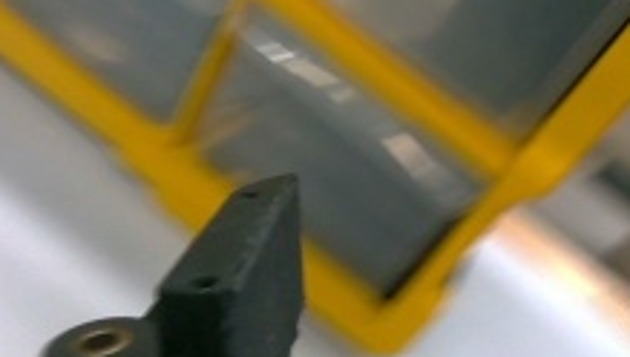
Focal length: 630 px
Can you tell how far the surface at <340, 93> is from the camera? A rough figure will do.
Maybe 24 centimeters.
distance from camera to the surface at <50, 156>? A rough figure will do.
The surface at <50, 156> sits about 29 centimeters away.
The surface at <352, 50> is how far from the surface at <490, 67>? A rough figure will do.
That's roughly 5 centimeters.
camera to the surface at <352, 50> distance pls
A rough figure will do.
About 23 centimeters from the camera.
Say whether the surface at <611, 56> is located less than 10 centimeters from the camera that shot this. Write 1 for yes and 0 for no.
0
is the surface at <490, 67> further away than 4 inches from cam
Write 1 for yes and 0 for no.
1
